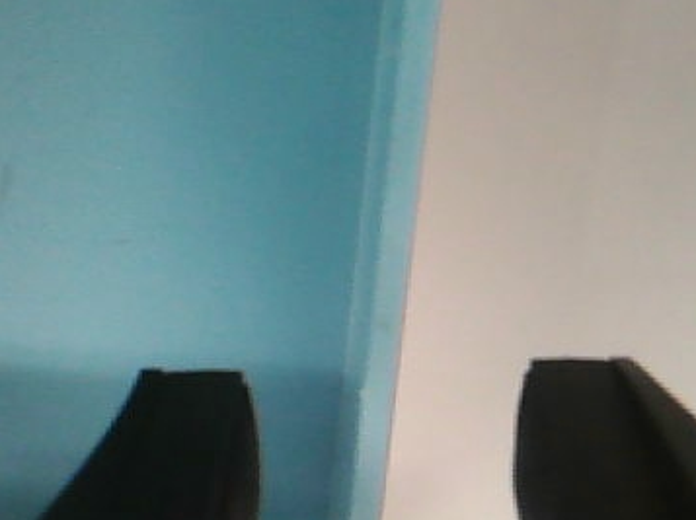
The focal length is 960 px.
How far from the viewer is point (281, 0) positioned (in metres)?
0.227

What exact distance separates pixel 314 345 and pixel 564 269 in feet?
0.223

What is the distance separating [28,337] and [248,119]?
79mm

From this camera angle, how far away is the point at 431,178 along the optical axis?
246 millimetres

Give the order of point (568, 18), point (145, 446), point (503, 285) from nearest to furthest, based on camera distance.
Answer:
1. point (145, 446)
2. point (568, 18)
3. point (503, 285)

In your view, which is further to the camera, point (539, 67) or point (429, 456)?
point (429, 456)

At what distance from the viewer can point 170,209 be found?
0.783 feet

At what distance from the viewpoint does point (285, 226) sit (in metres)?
0.239

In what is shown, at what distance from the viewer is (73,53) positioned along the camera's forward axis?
9.14 inches

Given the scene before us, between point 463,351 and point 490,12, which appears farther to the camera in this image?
point 463,351

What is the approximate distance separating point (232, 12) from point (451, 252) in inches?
3.27

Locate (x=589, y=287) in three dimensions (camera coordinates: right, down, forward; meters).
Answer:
(0.063, 0.007, 0.252)

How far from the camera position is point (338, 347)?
24.8cm

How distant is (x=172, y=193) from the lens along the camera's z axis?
23.8 centimetres

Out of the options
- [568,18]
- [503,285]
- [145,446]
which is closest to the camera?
[145,446]

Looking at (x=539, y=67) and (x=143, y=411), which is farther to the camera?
(x=539, y=67)

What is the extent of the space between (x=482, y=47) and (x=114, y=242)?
10.4 centimetres

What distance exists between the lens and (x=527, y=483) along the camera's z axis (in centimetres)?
10.6

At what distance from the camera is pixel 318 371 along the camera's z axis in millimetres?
250

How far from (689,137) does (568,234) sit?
0.128 ft

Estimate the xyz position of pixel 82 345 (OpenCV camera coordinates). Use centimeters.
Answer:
(-6.6, 2.1, 24.7)

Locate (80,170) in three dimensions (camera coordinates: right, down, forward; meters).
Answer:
(-0.066, -0.022, 0.239)

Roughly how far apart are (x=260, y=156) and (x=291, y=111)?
0.014 m
